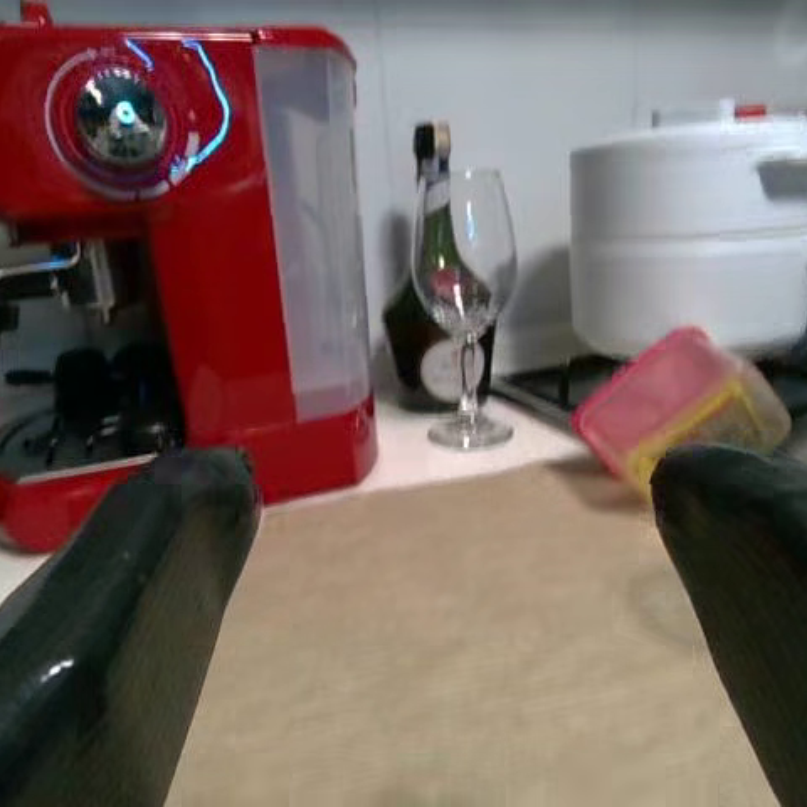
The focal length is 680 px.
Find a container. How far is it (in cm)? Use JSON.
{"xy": [678, 399], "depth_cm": 35.5}
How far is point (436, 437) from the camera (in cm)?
51.5
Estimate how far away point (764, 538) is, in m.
0.072
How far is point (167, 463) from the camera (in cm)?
8.2
